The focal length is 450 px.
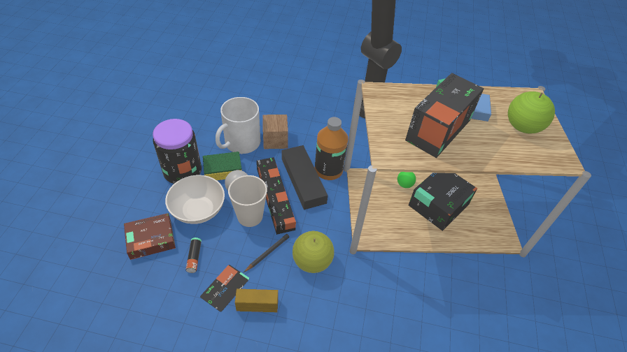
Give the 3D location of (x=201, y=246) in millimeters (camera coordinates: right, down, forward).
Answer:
(-232, 147, 938)

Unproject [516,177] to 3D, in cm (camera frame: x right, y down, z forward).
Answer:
(49.7, 0.4, 110.8)

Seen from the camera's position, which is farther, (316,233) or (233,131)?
(233,131)

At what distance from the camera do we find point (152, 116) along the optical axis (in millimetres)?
1179

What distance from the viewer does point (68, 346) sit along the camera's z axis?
2.608ft

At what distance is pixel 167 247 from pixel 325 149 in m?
0.39

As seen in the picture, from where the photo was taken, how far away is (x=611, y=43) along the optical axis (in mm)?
1521

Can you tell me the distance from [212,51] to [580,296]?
1.15 meters

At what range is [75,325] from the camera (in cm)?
81.9

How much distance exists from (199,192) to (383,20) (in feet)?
1.84

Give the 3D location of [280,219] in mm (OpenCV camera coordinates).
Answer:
(-70, 92, 951)

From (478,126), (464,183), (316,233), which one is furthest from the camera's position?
(464,183)

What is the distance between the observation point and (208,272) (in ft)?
2.96

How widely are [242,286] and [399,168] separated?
38.7 cm

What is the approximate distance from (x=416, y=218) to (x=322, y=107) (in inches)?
16.41

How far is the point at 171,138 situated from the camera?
95.0 cm

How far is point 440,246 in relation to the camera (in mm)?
961

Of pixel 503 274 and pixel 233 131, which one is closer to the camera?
pixel 503 274

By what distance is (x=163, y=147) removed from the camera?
0.94 meters

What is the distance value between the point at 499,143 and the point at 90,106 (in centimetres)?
100.3

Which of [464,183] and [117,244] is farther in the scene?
[464,183]

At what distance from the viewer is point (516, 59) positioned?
1.43m

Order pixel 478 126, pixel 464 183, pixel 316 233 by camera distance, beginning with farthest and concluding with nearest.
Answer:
pixel 464 183 → pixel 316 233 → pixel 478 126
